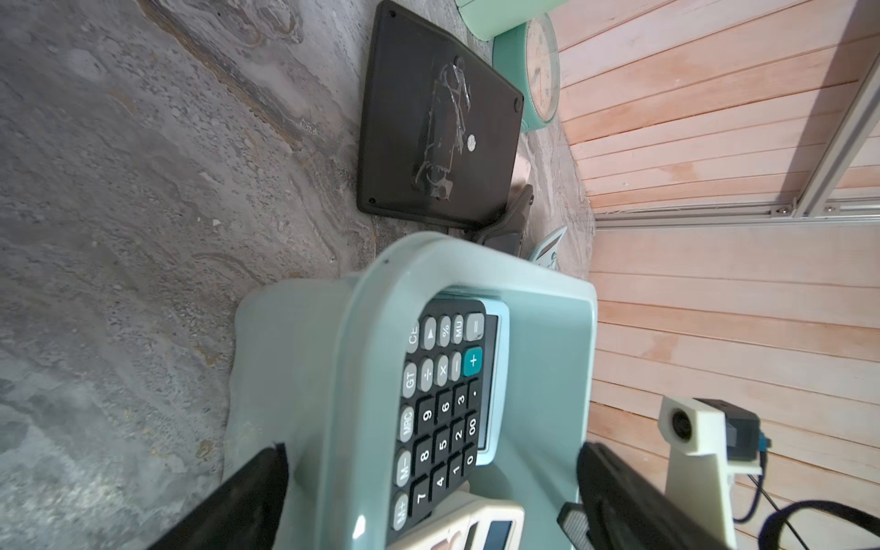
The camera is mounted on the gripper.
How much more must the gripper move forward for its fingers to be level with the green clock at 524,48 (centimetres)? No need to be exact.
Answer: 34 cm
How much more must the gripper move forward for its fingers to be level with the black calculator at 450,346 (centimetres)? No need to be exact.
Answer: 8 cm
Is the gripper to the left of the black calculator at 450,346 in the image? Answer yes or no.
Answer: yes
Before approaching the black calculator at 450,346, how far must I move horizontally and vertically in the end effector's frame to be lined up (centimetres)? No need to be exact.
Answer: right by 1 cm; down by 3 cm
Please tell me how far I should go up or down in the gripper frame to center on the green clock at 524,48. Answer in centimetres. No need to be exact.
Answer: up by 15 cm
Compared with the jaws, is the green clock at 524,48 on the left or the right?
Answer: right
